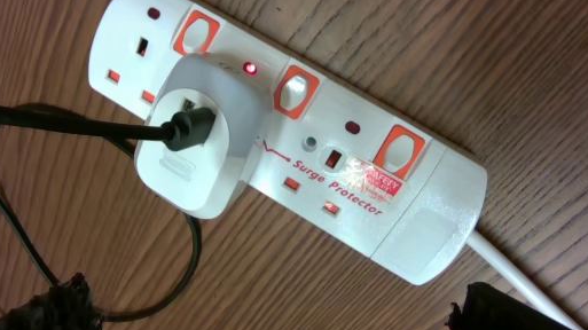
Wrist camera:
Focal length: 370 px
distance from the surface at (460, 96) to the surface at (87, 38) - 0.21 meters.
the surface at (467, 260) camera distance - 0.20 meters.
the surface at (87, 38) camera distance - 0.21 meters.
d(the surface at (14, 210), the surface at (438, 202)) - 0.30 meters.
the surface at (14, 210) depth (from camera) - 0.27 meters.
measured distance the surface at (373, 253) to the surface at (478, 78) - 0.09 meters.
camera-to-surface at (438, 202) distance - 0.16 meters.
